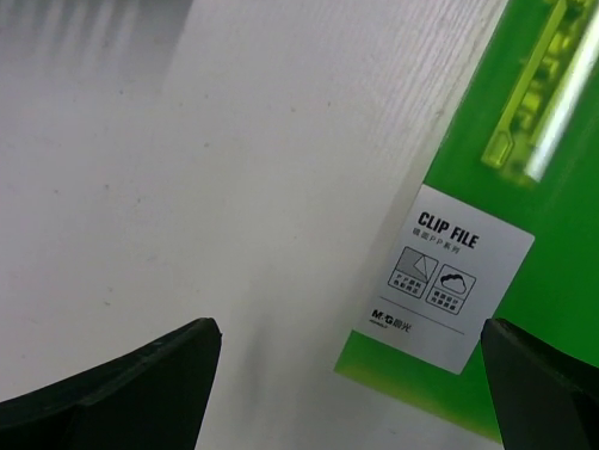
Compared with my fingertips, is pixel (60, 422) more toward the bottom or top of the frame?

Pixel (60, 422) is nearer the bottom of the frame than the fingertips.

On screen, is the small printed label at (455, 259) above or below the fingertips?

The small printed label at (455, 259) appears above the fingertips in the image.

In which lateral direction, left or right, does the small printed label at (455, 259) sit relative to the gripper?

For the small printed label at (455, 259), it's right.

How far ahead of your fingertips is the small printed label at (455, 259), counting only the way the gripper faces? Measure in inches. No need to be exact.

About 2 inches, forward only.

